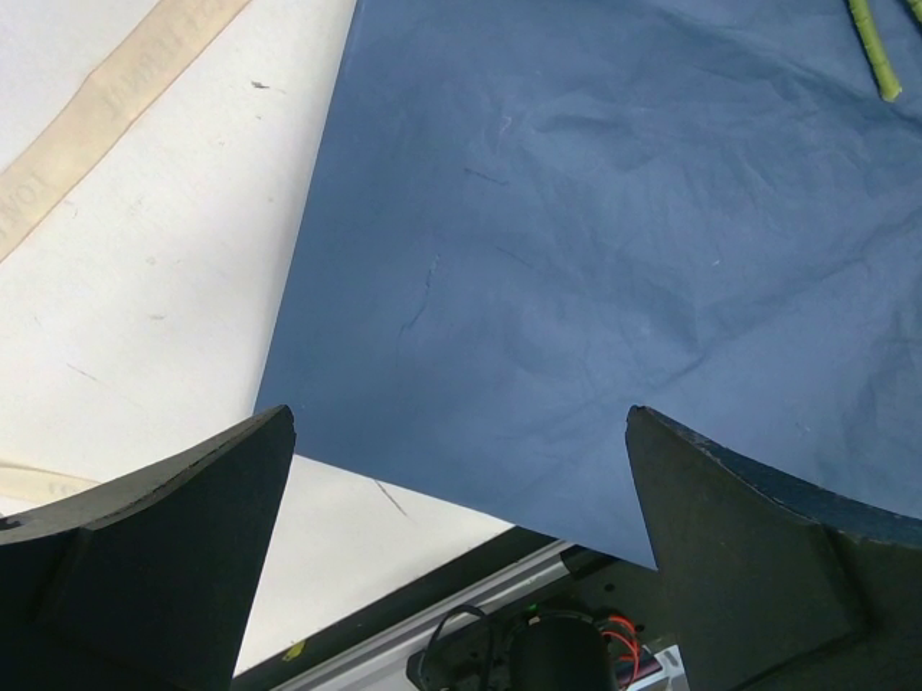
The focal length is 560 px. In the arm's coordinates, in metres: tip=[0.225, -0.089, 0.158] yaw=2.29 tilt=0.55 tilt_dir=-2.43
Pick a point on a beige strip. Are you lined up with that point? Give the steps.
Beige strip: pixel (170, 36)
Where the gripper would land: (469, 304)
Offset right in the picture ≈ -0.131 m
Offset up in the picture ≈ 0.124 m
Picture right, in the arm's axes = (cos(yaw), sin(yaw)) = (cos(2.29), sin(2.29)) = (-0.659, 0.752)
Picture up, in the arm's axes = (-sin(yaw), cos(yaw)) = (-0.752, -0.659)
Move = offset right * picture right + offset up * picture up = -0.131 * (-0.659, 0.752) + 0.124 * (-0.752, -0.659) = (-0.007, -0.180) m
Target = tip + move = (0.225, -0.089) + (-0.007, -0.180) = (0.218, -0.269) m
Length of the move = sqrt((-0.007)^2 + (-0.180)^2) = 0.180 m
Lined up (within 0.02 m)? 0.180 >= 0.02, so no
